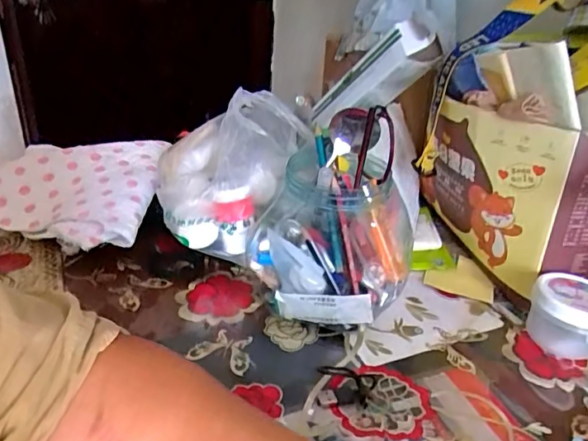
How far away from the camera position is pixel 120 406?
11.11 inches

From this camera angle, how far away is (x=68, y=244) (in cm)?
49.4

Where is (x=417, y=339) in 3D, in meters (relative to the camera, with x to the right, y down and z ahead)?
(0.110, 0.105, 0.447)

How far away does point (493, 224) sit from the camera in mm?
492

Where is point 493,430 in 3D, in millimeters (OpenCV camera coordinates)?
(144, 152, 364)

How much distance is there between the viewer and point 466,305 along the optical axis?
486 mm

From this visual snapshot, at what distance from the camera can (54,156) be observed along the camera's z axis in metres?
0.568

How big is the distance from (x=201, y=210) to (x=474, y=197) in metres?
0.269

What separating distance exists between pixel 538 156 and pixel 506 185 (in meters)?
0.043

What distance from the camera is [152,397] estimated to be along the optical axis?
0.289 metres

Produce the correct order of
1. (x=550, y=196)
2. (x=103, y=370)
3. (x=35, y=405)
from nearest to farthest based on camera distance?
(x=35, y=405), (x=103, y=370), (x=550, y=196)

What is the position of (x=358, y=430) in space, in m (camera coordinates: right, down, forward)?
(0.047, 0.151, 0.362)

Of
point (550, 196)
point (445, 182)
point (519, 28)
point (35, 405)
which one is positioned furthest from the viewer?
point (445, 182)

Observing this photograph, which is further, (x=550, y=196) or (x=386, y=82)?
(x=386, y=82)

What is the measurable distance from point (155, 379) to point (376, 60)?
0.372 meters

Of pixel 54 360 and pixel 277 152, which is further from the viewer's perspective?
pixel 277 152

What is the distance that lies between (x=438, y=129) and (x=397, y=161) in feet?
0.212

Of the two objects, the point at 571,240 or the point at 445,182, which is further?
the point at 445,182

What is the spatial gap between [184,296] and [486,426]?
279 mm

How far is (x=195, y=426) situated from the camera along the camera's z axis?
275 millimetres

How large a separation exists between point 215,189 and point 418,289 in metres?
0.226

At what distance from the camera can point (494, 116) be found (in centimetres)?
45.0

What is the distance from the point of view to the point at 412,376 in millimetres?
402
